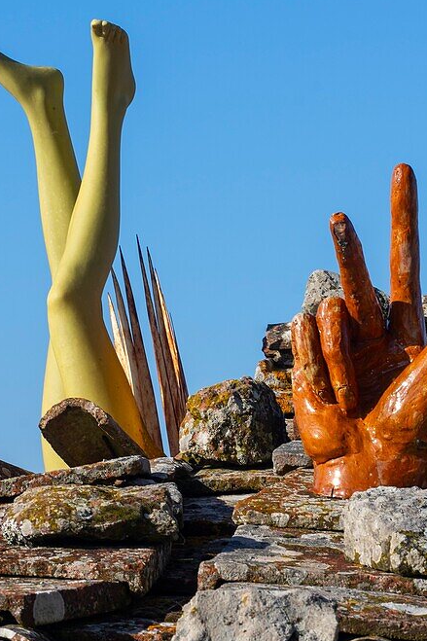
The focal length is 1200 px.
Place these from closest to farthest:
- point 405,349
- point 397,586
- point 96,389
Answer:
point 397,586, point 405,349, point 96,389

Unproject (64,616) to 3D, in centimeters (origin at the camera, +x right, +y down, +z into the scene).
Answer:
(-67, 134, 543)

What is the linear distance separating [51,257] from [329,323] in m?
5.52

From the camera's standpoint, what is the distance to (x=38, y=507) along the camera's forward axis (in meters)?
6.30

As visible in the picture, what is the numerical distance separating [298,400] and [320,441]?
14.1 inches

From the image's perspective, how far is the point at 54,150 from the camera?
495 inches

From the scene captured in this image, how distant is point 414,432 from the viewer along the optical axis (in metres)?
6.86

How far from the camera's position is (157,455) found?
12.1 m

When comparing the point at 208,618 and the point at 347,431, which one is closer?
the point at 208,618

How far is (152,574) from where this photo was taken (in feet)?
19.3

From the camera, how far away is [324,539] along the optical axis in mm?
6321

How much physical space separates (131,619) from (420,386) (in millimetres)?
2204

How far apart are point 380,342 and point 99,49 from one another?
18.5ft

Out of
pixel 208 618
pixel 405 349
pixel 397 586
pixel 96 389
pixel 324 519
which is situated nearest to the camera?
pixel 208 618

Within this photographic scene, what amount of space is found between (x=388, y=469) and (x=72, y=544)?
1.91 m

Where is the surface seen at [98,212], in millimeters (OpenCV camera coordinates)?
(-1146, -1078, 11946)

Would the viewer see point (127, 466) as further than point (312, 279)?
No

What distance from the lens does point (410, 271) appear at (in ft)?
26.2

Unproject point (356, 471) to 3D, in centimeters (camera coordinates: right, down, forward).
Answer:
(84, 88, 700)

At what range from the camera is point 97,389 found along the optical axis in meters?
11.7

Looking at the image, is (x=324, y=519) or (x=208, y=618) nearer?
(x=208, y=618)

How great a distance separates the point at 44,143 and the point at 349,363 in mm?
6252

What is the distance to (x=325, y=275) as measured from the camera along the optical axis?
1210cm
